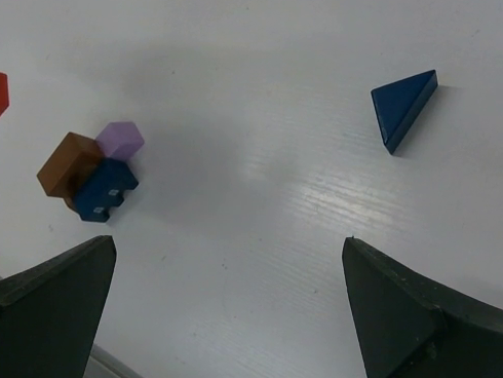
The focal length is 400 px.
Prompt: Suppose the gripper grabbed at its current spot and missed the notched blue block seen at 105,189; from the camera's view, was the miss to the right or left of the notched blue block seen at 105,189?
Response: right

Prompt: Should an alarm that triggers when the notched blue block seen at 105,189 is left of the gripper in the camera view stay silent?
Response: no

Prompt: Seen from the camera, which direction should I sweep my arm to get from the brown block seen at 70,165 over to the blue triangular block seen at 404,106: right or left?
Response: right

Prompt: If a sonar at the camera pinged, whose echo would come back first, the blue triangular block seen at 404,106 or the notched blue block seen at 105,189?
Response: the blue triangular block

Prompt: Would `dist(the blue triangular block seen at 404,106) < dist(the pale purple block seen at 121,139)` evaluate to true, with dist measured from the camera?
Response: yes

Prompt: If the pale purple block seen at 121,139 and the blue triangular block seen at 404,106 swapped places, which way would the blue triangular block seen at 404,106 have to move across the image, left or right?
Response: left

